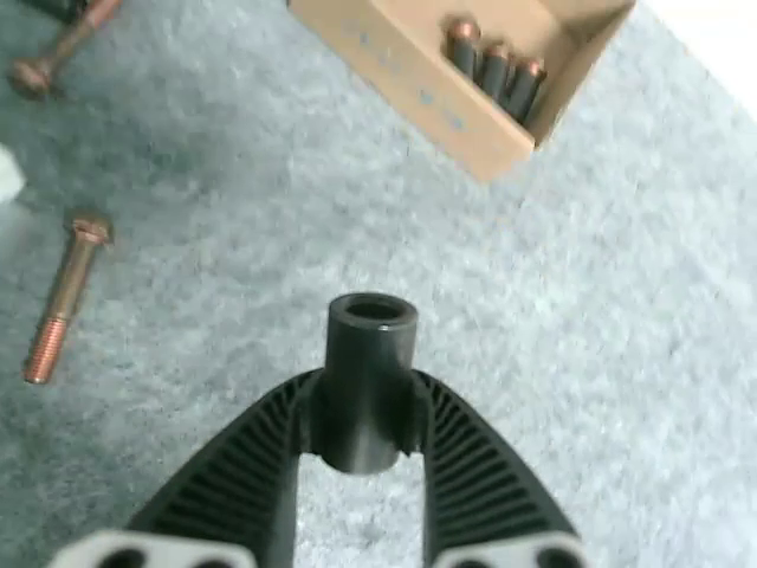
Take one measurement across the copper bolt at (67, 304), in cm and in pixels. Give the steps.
Real size ≈ 7.5 cm
Edge pixels: (42, 384), (97, 215)
Size in pixels = √((97 - 42)² + (384 - 215)²) = 178 px
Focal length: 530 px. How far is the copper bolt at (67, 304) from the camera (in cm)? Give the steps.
Depth = focal length × real size / size in pixels = 530 × 7.5 / 178 = 22.3 cm
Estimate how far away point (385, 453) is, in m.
0.12
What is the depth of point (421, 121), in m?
0.31
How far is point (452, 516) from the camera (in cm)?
8.5
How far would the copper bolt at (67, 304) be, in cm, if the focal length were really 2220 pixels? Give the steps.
Depth = focal length × real size / size in pixels = 2220 × 7.5 / 178 = 93.5 cm
